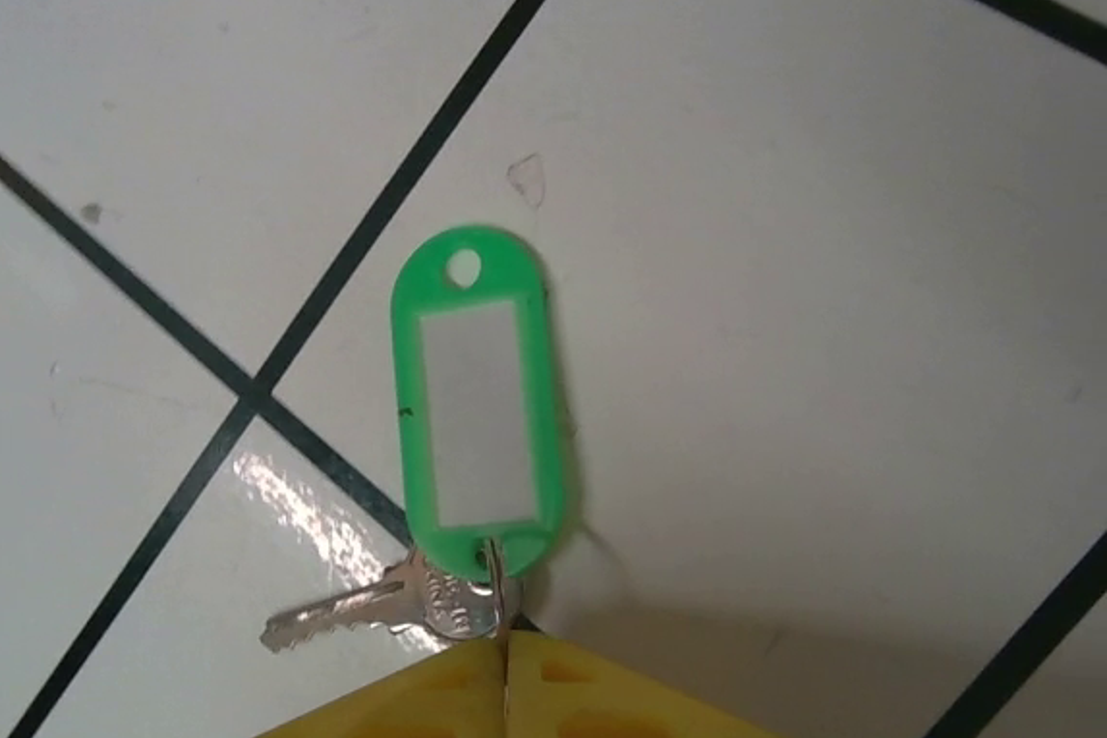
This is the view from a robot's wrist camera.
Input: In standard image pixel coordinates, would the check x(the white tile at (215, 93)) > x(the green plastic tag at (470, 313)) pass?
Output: no
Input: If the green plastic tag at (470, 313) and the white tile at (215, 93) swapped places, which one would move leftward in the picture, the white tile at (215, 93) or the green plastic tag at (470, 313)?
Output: the green plastic tag
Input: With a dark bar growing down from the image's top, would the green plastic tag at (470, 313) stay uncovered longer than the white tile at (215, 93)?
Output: yes
